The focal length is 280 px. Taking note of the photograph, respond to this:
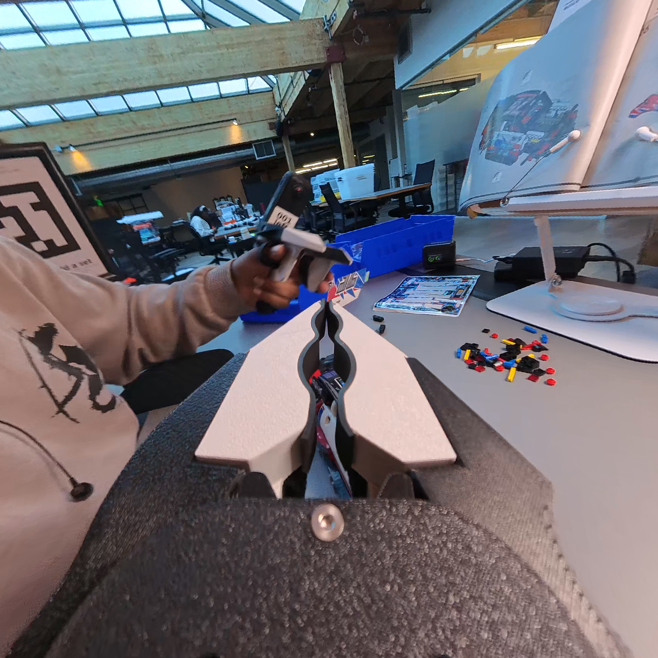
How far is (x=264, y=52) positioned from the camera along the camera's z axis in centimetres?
438.5

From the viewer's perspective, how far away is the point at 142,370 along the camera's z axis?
0.458 metres

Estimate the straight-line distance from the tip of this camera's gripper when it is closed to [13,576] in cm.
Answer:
28.0

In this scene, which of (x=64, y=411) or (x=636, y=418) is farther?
(x=64, y=411)

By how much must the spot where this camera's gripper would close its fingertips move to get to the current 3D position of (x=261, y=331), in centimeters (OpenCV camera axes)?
(-14.2, 2.1, 43.1)

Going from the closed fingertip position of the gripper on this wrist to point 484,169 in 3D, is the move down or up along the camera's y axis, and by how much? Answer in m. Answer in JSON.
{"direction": "up", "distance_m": 0.233}

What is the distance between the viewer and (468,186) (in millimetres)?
468

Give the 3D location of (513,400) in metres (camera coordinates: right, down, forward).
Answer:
(0.190, 0.074, 0.284)

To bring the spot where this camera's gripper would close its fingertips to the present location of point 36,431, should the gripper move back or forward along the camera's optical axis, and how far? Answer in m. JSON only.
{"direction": "forward", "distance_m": 0.099}

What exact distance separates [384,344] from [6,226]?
0.871 metres

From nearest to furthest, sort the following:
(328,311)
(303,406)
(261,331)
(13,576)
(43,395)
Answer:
1. (303,406)
2. (328,311)
3. (13,576)
4. (43,395)
5. (261,331)

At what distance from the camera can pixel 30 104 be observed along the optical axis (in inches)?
146.45

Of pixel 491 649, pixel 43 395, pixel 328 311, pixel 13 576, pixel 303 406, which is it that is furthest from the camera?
pixel 43 395

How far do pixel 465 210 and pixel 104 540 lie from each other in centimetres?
58.6

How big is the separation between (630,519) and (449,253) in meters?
0.588

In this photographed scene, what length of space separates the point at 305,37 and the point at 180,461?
6.536 meters

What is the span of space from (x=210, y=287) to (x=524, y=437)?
414 mm

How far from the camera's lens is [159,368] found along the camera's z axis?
0.466 m

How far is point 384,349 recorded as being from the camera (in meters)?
0.099

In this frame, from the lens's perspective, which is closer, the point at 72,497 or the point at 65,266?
the point at 72,497

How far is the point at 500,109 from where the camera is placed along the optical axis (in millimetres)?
407

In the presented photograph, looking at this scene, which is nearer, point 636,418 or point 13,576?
point 13,576

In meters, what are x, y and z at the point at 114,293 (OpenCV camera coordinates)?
(-0.328, -0.054, 0.421)

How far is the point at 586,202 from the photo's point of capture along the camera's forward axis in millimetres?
308

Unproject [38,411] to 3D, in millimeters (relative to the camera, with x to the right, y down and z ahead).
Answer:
(-277, 79, 264)

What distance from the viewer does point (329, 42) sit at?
182.09 inches

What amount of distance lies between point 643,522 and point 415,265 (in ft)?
2.158
